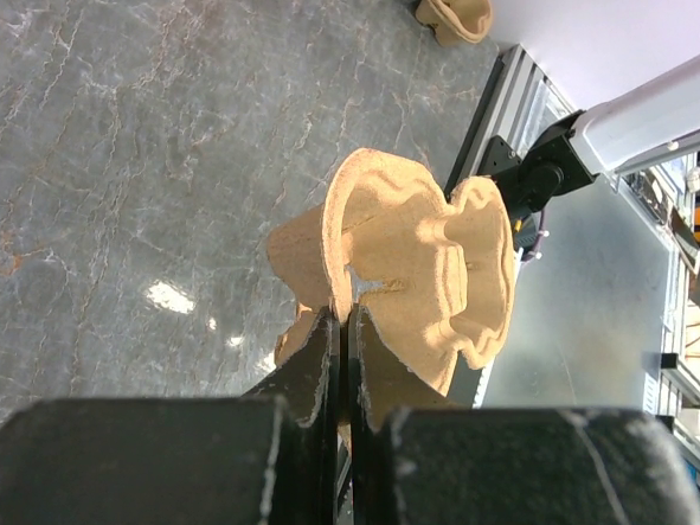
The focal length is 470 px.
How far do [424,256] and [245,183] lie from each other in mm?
270

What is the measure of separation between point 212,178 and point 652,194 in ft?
2.760

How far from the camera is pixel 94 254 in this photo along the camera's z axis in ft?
1.120

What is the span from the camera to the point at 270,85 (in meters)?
0.458

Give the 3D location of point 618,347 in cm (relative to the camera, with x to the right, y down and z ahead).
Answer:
(42.2, 13.4, 72.4)

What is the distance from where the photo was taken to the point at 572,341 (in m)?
0.656

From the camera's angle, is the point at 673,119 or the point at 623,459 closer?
the point at 623,459

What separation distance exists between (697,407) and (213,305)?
0.860 meters

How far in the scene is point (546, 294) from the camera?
2.111ft

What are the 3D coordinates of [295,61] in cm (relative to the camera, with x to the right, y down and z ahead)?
(-5.7, -21.0, 48.1)

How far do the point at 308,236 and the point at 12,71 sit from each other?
0.330 meters

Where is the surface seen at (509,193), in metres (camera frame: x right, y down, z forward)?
(0.192, -0.083, 0.555)

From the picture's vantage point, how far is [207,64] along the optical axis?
424mm

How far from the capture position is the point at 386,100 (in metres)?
0.546

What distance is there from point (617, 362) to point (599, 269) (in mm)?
146

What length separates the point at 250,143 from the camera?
0.433m

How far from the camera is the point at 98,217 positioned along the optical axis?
348 mm

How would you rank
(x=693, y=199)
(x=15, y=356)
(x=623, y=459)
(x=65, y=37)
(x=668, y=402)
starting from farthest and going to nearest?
(x=693, y=199)
(x=668, y=402)
(x=65, y=37)
(x=15, y=356)
(x=623, y=459)

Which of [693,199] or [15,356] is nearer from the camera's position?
[15,356]

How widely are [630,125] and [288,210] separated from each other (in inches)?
13.11

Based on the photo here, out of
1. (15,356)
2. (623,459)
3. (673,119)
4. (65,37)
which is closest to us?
(623,459)

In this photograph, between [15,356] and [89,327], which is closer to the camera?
[15,356]

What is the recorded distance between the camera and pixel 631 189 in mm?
856
